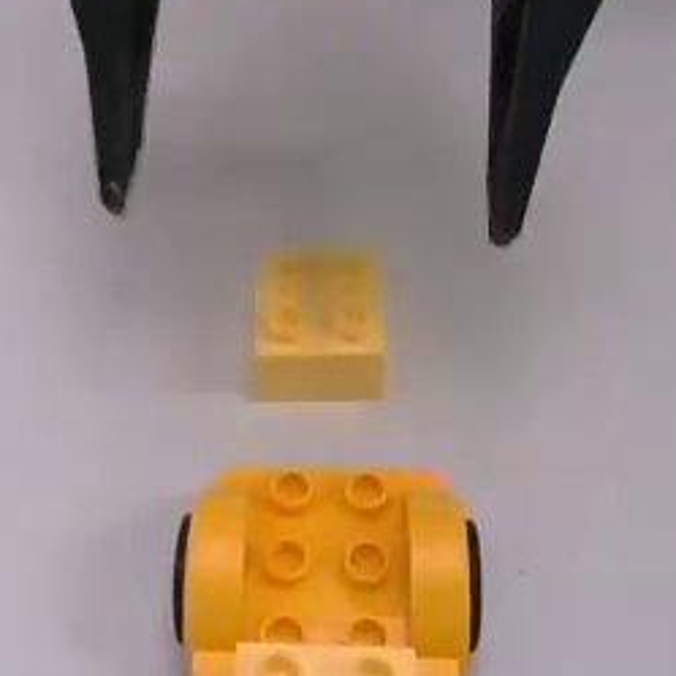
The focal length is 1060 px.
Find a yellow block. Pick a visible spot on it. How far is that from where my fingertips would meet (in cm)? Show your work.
Where the fingertips would meet: pixel (308, 576), depth ≈ 9.5 cm
Yellow block: pixel (318, 297), depth ≈ 27.2 cm
Forward = object depth - fingertip depth = 27.2 - 9.5 = 17.7 cm
Right of the fingertips ≈ 0.4 cm
Down from the fingertips ≈ -0.8 cm
Total distance = √(forward² + right² + down²) = √(17.7² + 0.4² + (-0.8)²) = 17.7 cm
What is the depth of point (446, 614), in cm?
20.0
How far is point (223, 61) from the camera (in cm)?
37.8
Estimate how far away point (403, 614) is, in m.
0.21
